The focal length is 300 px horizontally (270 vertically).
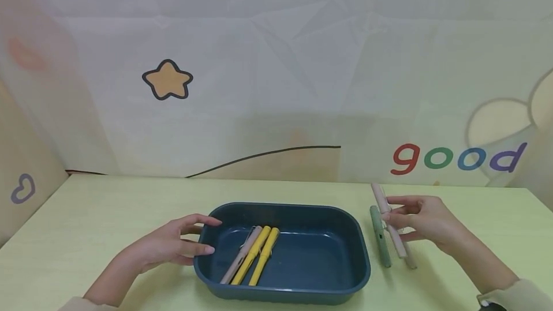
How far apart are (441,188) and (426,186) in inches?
1.20

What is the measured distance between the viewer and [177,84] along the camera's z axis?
537mm

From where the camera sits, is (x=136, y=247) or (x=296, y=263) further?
(x=296, y=263)

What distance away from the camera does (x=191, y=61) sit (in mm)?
516

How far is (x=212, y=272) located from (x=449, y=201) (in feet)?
1.736

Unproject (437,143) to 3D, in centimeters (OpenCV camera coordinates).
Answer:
(32.9, -2.8, 61.7)

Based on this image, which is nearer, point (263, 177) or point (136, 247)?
point (136, 247)

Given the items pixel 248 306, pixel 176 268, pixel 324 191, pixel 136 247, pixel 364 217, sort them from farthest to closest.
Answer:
pixel 324 191
pixel 364 217
pixel 176 268
pixel 248 306
pixel 136 247

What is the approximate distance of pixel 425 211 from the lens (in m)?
0.414

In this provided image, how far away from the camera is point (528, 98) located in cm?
54.7

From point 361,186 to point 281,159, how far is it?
7.26 inches

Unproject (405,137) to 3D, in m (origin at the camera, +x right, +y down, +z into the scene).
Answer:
(0.260, -0.041, 0.606)

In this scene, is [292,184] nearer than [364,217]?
No

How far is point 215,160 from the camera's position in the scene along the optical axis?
632 mm

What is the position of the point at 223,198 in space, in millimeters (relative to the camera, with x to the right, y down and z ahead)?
(-110, 97, 605)

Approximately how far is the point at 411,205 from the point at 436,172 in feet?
0.817

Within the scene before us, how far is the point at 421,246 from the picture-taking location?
0.506 meters

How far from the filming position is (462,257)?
14.44 inches

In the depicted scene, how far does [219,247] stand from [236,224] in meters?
0.055

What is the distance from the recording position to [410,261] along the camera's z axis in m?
0.482

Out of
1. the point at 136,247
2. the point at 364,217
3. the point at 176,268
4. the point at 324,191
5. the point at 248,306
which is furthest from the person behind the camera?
the point at 324,191

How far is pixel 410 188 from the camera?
2.193ft

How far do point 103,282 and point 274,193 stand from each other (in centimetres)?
35.0
